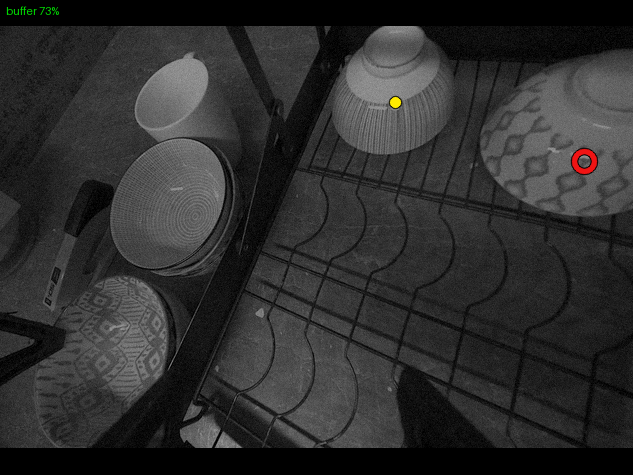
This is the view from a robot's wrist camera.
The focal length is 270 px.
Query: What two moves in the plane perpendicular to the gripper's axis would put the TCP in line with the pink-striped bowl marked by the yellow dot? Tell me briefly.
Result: Go 9.4 cm right and 7.3 cm up.
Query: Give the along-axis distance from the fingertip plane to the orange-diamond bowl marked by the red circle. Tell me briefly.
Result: 10.8 cm forward.
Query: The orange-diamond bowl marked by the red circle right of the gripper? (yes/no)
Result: Yes
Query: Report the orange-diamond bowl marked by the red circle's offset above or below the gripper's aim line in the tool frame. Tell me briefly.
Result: Offset is 4.6 cm up.
